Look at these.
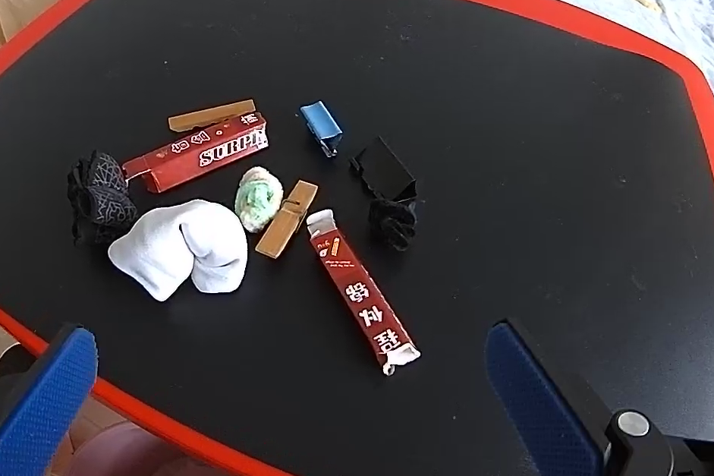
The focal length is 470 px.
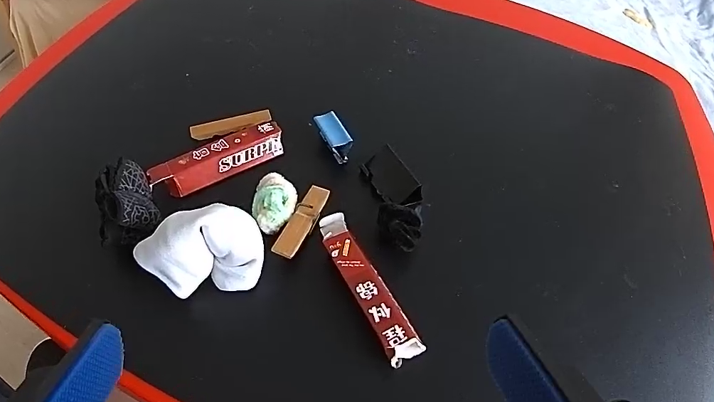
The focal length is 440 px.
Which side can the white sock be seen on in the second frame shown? Left.
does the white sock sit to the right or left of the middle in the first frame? Left.
